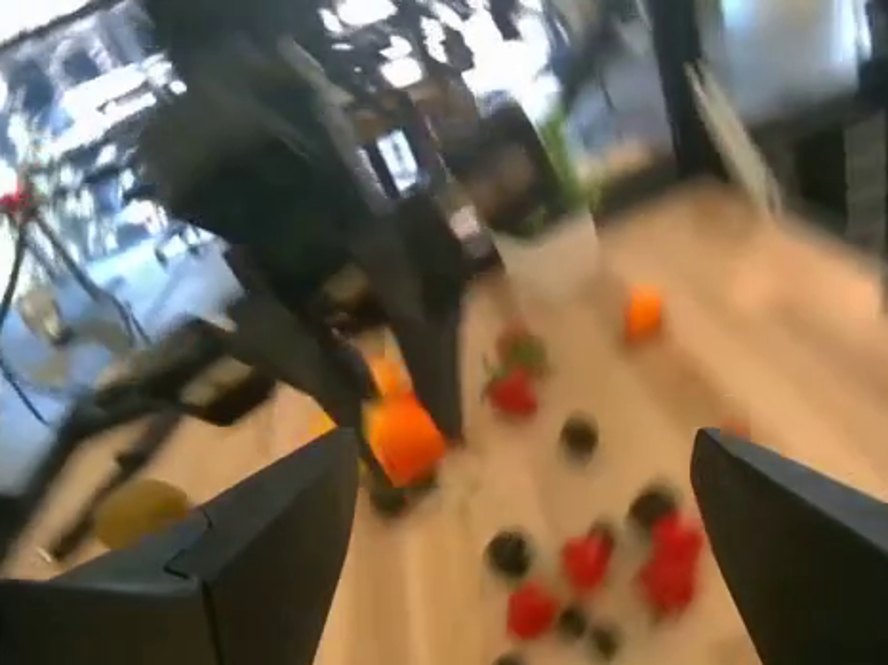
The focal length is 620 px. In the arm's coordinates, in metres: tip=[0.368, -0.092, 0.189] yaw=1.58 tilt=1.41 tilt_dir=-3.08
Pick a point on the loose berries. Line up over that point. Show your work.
Loose berries: at (591, 561)
Where the gripper would land: below the picture
Error right in the picture: about -0.020 m
Error up in the picture: about 0.125 m
Picture right, in the arm's axes = (cos(yaw), sin(yaw)) = (cos(1.58), sin(1.58)) = (-0.009, 1.000)
Picture up, in the arm's axes = (-sin(yaw), cos(yaw)) = (-1.000, -0.009)
Move = error right * picture right + error up * picture up = -0.020 * (-0.009, 1.000) + 0.125 * (-1.000, -0.009) = (-0.125, -0.021) m
Target = tip + move = (0.368, -0.092) + (-0.125, -0.021) = (0.243, -0.113) m
Length of the move = sqrt((-0.125)^2 + (-0.021)^2) = 0.127 m
Lined up before moving (within 0.02 m)? 0.127 >= 0.02, so no
